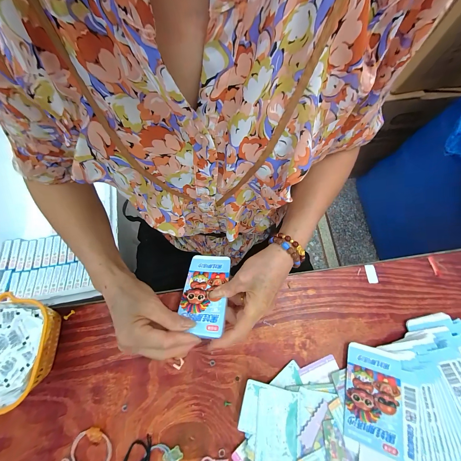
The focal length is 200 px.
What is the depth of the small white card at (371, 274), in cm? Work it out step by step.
Opposite edges: (368, 264), (374, 283)
Physical span ≈ 3.7 cm
Span in pixels = √((374 - 368)² + (283 - 264)²) = 20 px
Depth = focal length · physical span / span in pixels = 200 · 3.7 / 20 = 37.0 cm
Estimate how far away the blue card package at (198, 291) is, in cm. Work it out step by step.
Opposite edges: (208, 256), (200, 338)
Physical span ≈ 12.3 cm
Span in pixels = √((208 - 200)² + (338 - 256)²) = 82 px
Depth = focal length · physical span / span in pixels = 200 · 12.3 / 82 = 30.0 cm
